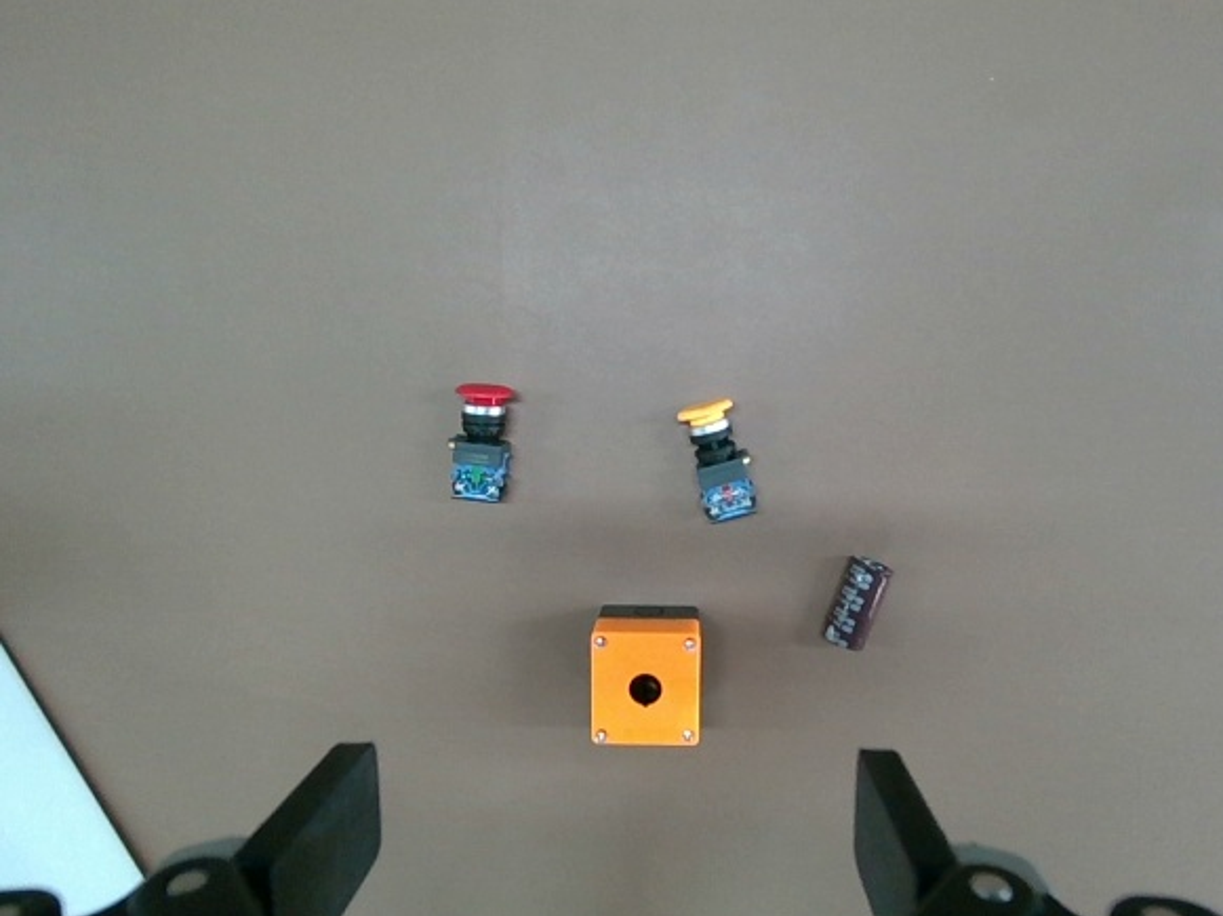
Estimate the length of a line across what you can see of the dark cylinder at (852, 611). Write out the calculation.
Actual size ≈ 6.5 cm
Opposite edges: (839, 645), (873, 558)
Apparent size = √((873 - 839)² + (645 - 558)²) = 93 px
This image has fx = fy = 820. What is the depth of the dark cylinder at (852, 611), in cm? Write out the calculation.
Distance from the camera = focal length × actual size / apparent size = 820 × 6.5 / 93 = 57.3 cm
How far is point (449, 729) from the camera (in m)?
0.606
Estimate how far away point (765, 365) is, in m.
0.567
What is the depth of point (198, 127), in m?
0.548
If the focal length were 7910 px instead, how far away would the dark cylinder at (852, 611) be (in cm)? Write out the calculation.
Distance from the camera = focal length × actual size / apparent size = 7910 × 6.5 / 93 = 552.8 cm
